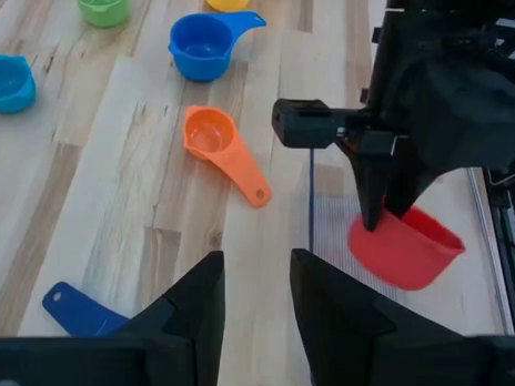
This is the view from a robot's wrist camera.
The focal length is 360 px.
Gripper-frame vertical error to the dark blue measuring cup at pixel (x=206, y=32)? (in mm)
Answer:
107mm up
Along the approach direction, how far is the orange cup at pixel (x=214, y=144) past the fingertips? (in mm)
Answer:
323mm
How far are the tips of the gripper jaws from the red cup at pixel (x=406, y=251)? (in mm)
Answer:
210mm
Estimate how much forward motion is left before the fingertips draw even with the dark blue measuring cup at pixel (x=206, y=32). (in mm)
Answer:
426mm
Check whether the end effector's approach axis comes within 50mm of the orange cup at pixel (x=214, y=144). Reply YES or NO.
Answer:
YES
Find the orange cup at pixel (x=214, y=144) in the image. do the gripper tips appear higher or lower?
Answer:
lower
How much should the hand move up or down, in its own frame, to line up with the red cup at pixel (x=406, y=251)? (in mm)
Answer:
72mm down
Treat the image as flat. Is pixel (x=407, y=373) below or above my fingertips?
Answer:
below
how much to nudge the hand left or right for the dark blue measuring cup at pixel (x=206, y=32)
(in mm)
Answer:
35mm to the left
